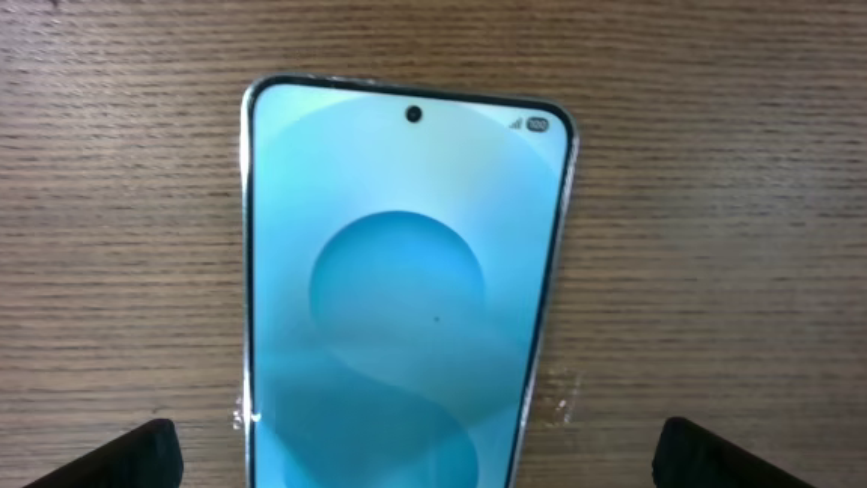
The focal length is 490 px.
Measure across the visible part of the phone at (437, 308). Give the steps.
Actual span ≈ 7.6 cm
Endpoints: (247, 308), (544, 308)
Span in the image = 544 - 247 = 297 px
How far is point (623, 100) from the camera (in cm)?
11.5
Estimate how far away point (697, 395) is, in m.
0.140
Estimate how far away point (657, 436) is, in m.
0.143
